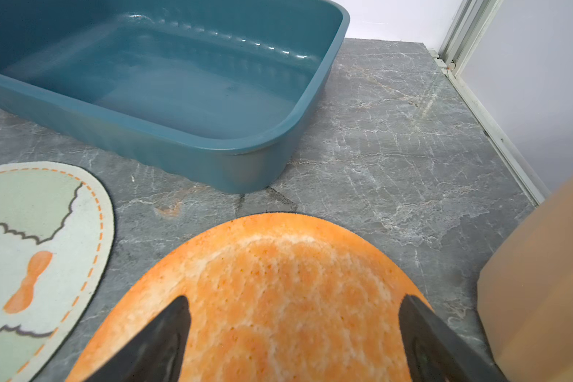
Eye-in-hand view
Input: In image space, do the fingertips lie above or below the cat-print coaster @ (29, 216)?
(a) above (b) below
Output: b
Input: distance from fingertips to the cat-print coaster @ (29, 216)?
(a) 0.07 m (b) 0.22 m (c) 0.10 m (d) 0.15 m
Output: b
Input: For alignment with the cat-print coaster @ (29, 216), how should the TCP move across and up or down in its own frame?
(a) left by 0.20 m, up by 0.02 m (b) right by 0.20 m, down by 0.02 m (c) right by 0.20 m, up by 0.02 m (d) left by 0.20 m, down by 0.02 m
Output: d
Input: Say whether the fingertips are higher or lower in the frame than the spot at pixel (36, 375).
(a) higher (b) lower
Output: a
